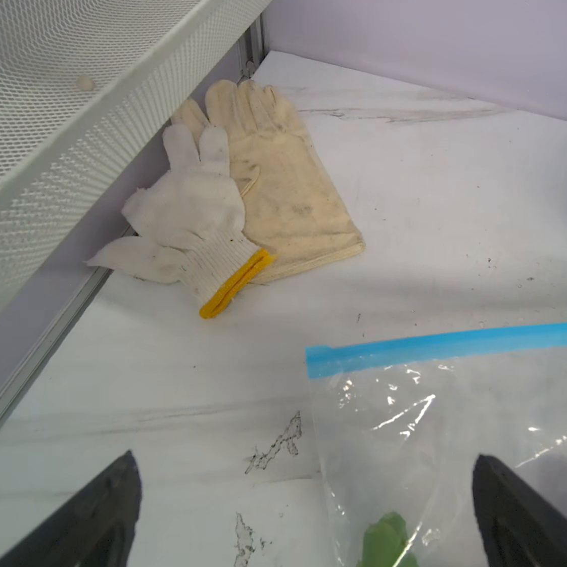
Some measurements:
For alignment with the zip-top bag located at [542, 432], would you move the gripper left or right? right
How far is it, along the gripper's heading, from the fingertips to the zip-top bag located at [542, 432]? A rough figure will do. ~10 centimetres
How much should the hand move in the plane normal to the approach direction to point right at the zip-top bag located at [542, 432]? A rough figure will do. right: 16 centimetres, down: 10 centimetres
